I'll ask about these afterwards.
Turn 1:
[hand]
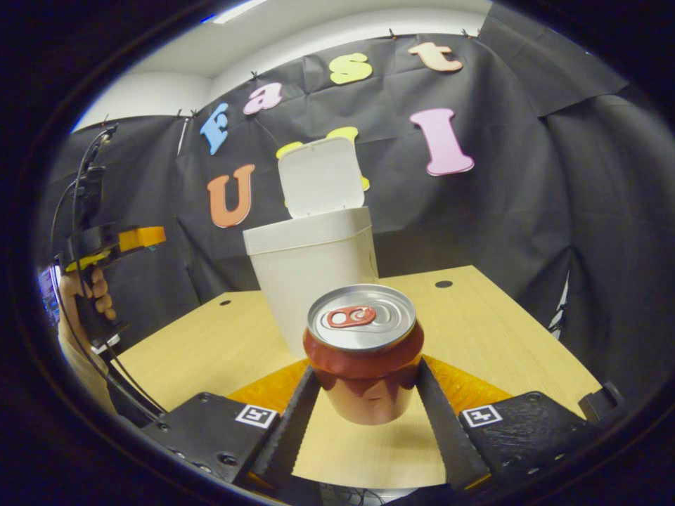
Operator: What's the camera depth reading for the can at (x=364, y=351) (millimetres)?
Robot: Somewhere near 86 mm.
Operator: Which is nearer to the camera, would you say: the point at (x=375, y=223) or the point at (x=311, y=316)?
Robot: The point at (x=311, y=316) is nearer the lens.
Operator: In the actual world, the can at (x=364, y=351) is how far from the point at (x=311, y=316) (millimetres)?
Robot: Just about 34 mm.
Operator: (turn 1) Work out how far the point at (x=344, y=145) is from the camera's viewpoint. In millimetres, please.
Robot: That's 437 mm.
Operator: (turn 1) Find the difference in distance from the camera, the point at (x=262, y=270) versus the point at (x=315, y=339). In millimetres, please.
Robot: Depth difference is 263 mm.
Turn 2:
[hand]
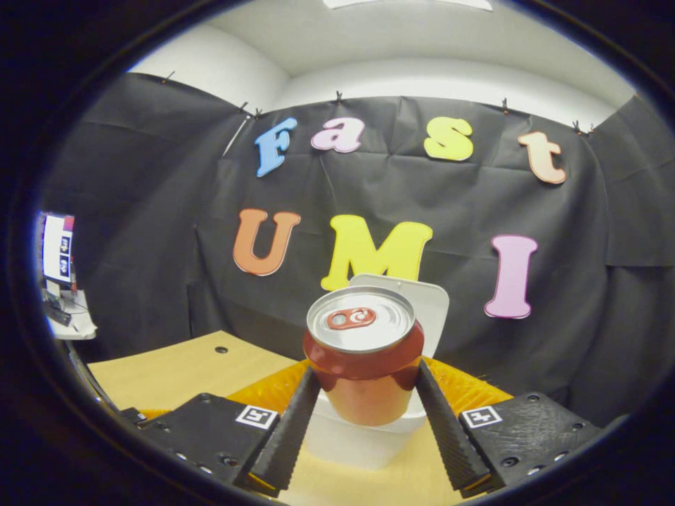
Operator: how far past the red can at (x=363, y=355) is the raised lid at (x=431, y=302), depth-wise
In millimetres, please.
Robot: The raised lid at (x=431, y=302) sits 266 mm further back.
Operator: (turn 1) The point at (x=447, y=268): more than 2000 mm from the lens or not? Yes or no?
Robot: No.
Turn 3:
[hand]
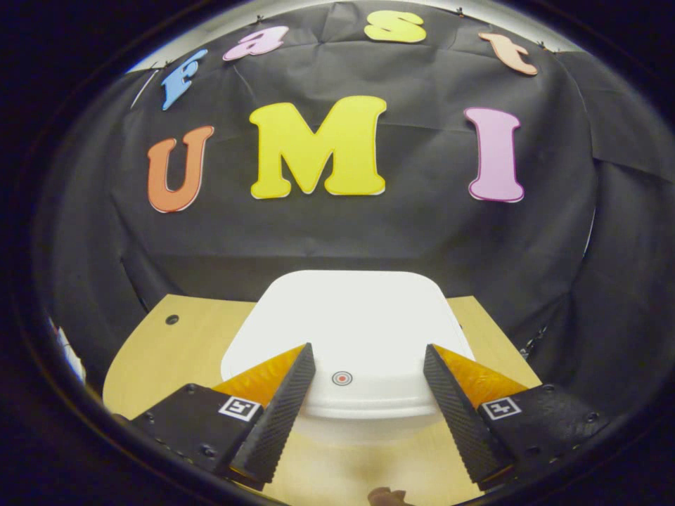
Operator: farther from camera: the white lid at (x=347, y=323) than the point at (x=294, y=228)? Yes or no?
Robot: No.
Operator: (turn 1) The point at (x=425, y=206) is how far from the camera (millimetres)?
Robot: Close to 683 mm.
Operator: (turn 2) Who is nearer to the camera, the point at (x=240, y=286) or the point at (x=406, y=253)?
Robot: Looks like the point at (x=406, y=253).
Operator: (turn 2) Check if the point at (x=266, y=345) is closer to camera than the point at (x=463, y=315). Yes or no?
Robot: No.
